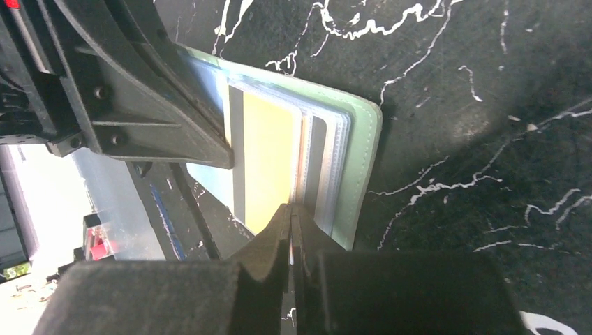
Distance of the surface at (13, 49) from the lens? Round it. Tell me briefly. From the viewpoint of this photo, the surface at (13, 49) is 14 cm away.
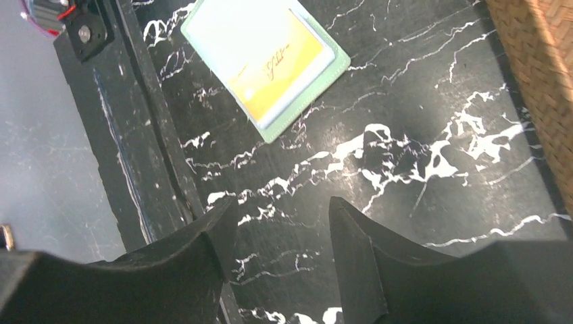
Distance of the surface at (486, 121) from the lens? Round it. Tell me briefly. From the viewpoint of this photo, the surface at (486, 121) is 21 cm away.
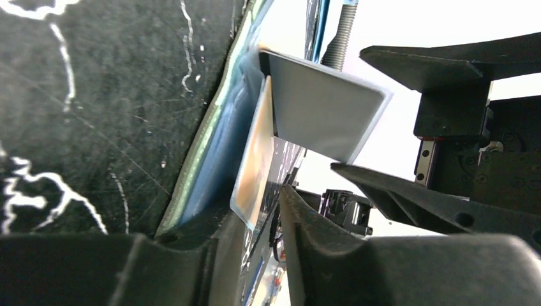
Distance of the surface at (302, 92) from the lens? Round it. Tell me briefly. From the viewpoint of this photo, the surface at (302, 92) is 14 cm away.
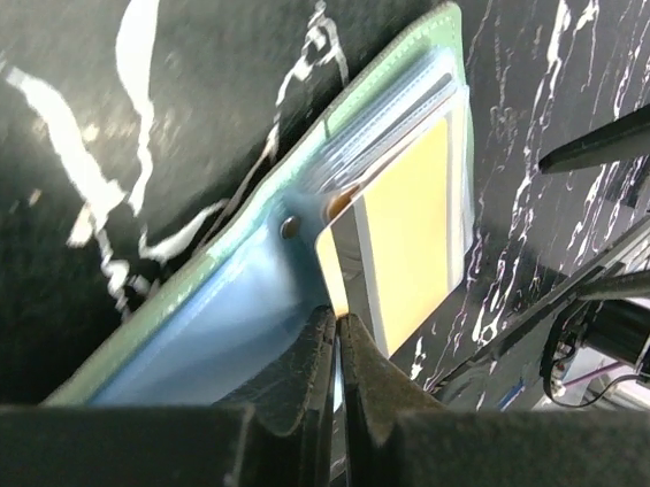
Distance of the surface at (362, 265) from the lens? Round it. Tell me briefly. From the viewpoint of this photo, the surface at (362, 265) is 15 cm away.
